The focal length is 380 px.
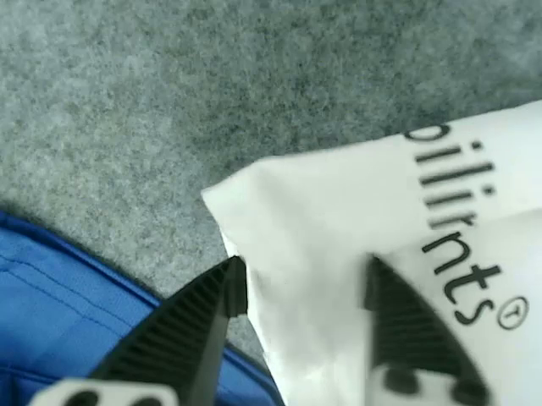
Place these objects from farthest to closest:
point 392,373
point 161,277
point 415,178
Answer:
point 161,277 > point 415,178 > point 392,373

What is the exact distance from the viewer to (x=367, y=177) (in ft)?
0.370

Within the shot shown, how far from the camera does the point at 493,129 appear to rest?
113 millimetres

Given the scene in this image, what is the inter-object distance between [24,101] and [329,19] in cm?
10.2

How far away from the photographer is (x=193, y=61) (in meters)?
0.121

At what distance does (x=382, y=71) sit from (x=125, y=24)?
3.19 inches

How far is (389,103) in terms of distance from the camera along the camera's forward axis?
4.82 inches

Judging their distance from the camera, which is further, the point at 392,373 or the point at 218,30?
the point at 218,30

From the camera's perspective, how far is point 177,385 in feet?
0.261

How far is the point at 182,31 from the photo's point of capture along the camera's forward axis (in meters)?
0.119

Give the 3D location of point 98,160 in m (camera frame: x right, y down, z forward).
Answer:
(-0.058, -0.015, 0.131)

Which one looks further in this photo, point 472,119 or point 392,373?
point 472,119

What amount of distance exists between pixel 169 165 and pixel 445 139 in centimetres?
8.8

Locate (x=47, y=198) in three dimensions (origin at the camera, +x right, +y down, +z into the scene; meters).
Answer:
(-0.078, -0.002, 0.135)

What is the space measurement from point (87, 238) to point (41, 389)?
65 millimetres

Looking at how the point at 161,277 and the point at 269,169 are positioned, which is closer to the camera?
the point at 269,169

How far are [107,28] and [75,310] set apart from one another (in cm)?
9.9

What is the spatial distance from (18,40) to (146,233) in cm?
7.4

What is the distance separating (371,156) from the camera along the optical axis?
0.113m

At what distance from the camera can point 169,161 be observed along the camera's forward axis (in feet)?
0.427

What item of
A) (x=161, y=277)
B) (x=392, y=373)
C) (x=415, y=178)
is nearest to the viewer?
(x=392, y=373)

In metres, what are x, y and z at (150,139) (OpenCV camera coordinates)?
(-0.040, -0.022, 0.128)

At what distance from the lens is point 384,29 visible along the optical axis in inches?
4.59
